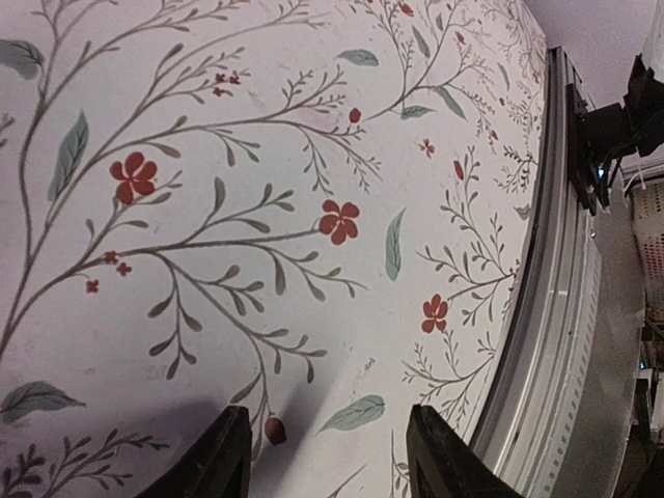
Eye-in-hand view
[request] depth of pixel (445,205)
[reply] 6.6 in
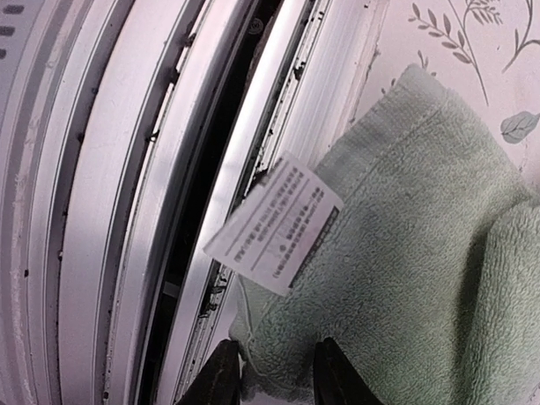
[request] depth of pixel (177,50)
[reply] 3.6 in
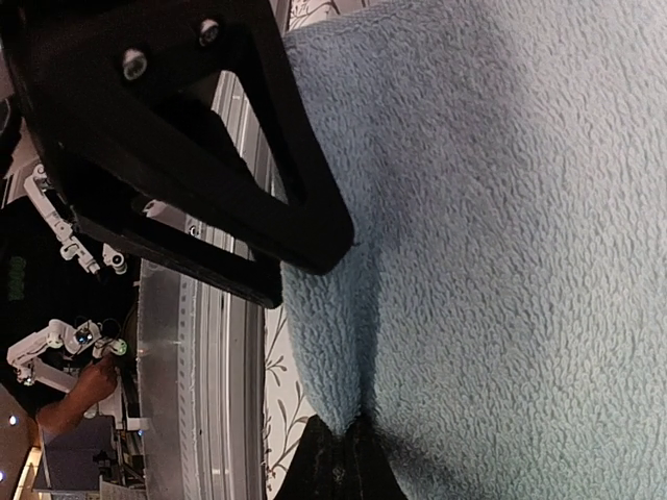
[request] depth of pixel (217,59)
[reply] 3.2 in
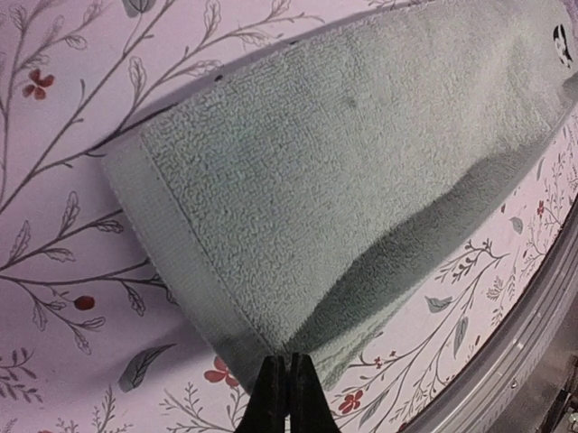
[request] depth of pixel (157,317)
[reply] 4.0 in
